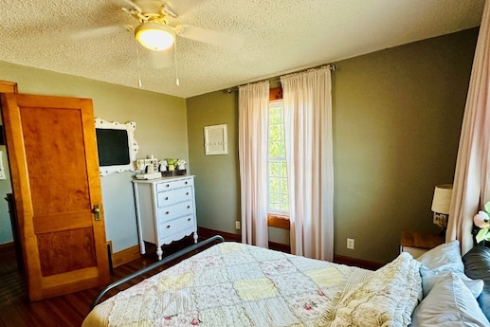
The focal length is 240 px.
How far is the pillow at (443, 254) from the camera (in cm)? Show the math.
Endpoints: (416, 258), (461, 258)
True size ≈ 24.7 cm
Size in the image = 461 - 416 = 45 px
Depth = focal length · true size / size in the image = 240 · 24.7 / 45 = 131.7 cm
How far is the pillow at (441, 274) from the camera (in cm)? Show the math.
Endpoints: (421, 281), (484, 284)
True size ≈ 28.2 cm
Size in the image = √((484 - 421)² + (284 - 281)²) = 63 px
Depth = focal length · true size / size in the image = 240 · 28.2 / 63 = 107.4 cm
